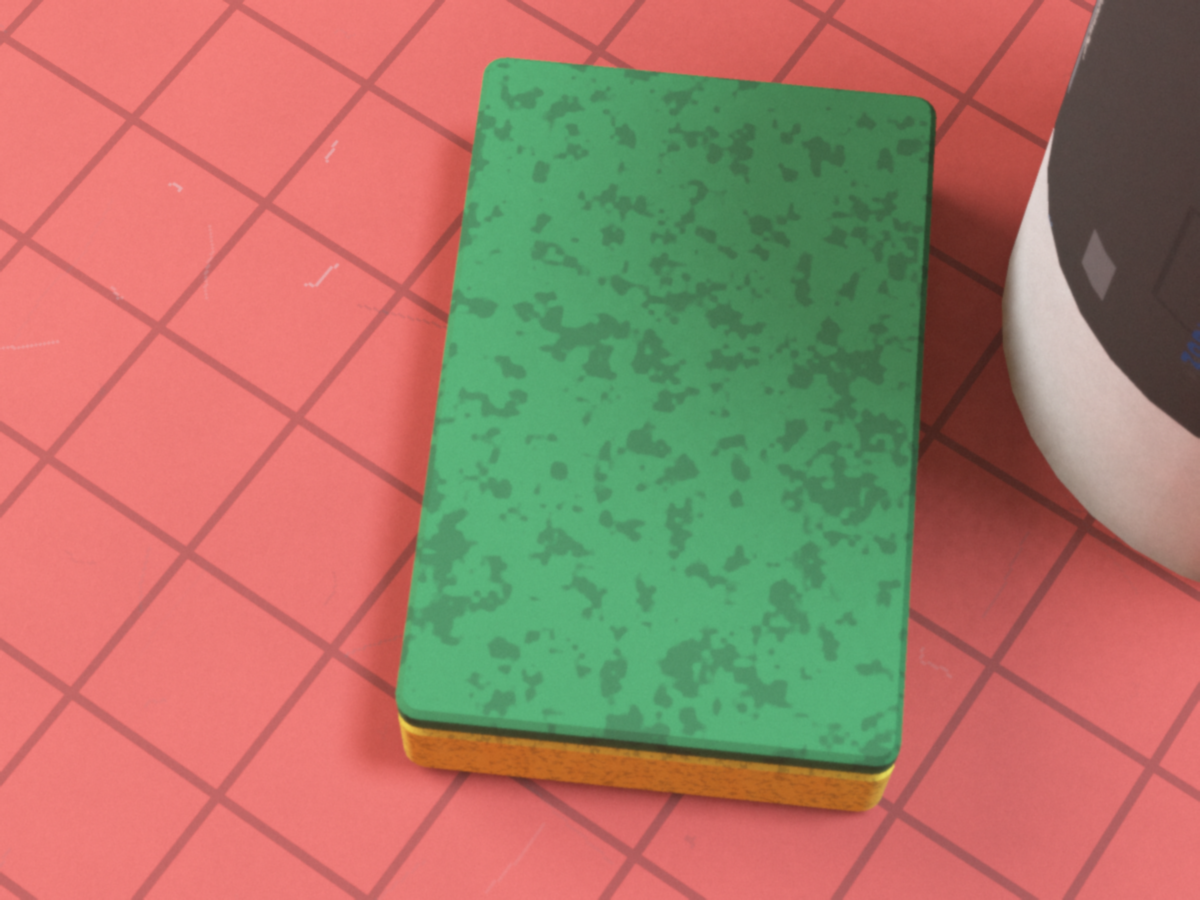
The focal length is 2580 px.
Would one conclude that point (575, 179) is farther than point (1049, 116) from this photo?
No

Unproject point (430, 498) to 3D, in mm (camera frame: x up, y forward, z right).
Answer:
(-7, 354, -23)

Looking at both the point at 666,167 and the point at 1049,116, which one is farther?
the point at 1049,116

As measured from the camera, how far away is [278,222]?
0.399 metres

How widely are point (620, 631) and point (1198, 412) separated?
0.268 ft

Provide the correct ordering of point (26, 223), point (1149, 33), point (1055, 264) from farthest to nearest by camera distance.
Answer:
point (26, 223) → point (1055, 264) → point (1149, 33)

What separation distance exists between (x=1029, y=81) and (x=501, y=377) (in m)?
0.108

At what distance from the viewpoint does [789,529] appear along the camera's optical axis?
35.3 centimetres

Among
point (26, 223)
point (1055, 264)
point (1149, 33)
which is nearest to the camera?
point (1149, 33)

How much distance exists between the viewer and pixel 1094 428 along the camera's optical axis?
1.194 ft

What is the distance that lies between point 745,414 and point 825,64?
0.259 ft

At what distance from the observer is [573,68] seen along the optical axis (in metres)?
0.383

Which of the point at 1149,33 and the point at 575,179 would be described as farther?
the point at 575,179

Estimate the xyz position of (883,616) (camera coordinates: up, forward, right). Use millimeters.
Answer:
(-22, 348, 38)

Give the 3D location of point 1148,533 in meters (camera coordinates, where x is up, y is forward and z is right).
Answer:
(-0.012, 0.373, 0.079)

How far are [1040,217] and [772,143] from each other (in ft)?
0.136

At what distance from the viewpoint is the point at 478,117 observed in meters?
0.380

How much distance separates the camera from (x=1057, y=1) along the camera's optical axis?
418 mm

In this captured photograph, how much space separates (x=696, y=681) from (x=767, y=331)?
5.3cm

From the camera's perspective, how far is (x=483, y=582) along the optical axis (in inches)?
13.76

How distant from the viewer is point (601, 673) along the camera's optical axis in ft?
1.130

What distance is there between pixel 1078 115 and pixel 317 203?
125mm

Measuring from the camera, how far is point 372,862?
35.8 centimetres
